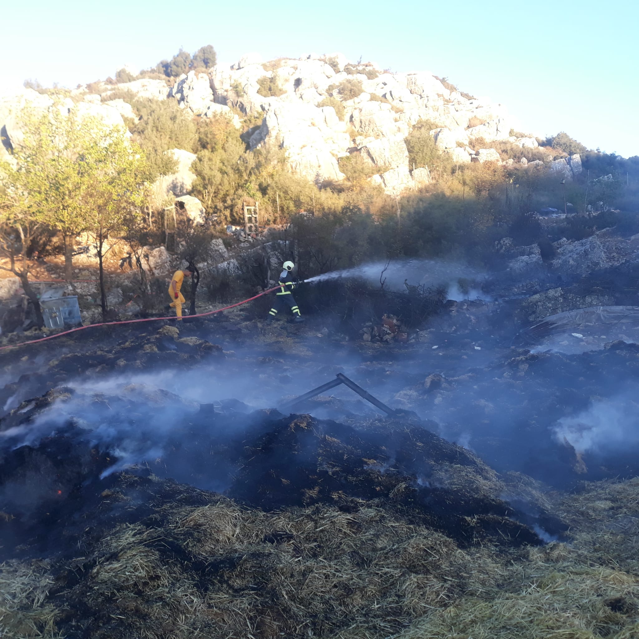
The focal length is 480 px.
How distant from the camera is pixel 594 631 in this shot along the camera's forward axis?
10.5ft

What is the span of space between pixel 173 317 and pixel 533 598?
35.4ft

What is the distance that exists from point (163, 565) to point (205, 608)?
60 centimetres

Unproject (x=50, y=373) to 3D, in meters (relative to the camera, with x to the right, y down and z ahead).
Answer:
(-5.17, 1.04, 9.19)

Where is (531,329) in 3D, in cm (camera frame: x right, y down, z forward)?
(538, 25, 1214)

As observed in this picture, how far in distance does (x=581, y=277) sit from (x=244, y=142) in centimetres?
2210

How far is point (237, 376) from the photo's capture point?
33.6 ft

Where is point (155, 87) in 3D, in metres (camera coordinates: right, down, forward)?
(-14.50, -20.50, 42.25)

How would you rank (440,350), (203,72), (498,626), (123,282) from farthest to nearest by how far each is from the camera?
1. (203,72)
2. (123,282)
3. (440,350)
4. (498,626)

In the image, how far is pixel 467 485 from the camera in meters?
5.60

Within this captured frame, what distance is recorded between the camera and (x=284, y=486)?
5.34 meters

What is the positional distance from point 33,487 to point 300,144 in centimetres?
2659

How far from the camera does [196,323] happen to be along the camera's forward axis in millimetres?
13203

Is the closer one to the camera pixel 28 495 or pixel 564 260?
pixel 28 495

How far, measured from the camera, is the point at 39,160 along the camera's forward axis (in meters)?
12.9

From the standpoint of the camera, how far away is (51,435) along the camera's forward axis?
612 cm

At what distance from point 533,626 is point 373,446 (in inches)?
130

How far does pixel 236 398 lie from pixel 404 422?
336 cm

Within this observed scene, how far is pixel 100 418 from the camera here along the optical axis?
6.68 metres

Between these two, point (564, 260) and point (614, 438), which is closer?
point (614, 438)

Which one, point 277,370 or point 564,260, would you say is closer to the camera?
point 277,370

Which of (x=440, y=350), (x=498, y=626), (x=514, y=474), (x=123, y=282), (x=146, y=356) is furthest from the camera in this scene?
(x=123, y=282)

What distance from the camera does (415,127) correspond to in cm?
3628
